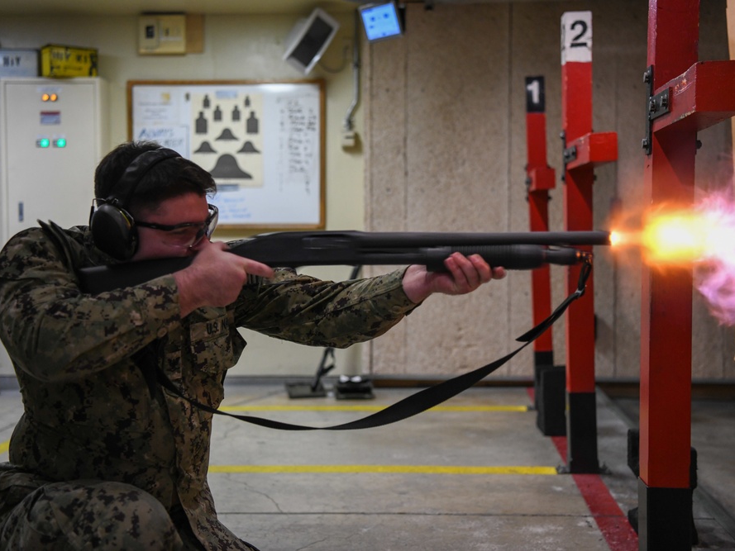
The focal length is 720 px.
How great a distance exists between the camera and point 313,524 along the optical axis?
310 cm

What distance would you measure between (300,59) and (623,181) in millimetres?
2956

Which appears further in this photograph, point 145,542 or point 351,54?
point 351,54

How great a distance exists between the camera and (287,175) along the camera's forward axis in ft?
21.0

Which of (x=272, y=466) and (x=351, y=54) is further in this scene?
(x=351, y=54)

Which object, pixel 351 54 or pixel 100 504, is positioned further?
pixel 351 54

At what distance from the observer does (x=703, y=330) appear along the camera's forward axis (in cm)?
598

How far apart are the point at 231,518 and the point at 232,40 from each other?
15.0ft

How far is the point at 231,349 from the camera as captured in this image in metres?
2.19

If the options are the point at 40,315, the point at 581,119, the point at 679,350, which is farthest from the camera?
the point at 581,119

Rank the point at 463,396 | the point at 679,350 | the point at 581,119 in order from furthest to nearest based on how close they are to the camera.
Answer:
the point at 463,396 > the point at 581,119 > the point at 679,350

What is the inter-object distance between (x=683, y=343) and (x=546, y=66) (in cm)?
449

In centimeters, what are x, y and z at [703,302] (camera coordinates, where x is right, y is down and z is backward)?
(281, 23, -592)

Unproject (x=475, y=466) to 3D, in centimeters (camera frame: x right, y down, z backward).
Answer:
(60, 106, -395)

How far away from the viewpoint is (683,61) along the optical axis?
2.17 metres

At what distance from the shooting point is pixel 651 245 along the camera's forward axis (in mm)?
2135

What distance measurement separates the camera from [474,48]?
6.18 metres

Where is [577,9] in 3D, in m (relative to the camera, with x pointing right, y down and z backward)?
(1.77, -2.25, -6.01)

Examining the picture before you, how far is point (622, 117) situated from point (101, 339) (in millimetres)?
5383

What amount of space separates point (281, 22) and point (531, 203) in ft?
9.18

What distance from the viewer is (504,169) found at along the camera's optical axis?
6223 millimetres

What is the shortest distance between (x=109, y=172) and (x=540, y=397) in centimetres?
339

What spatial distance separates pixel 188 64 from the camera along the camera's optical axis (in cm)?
645
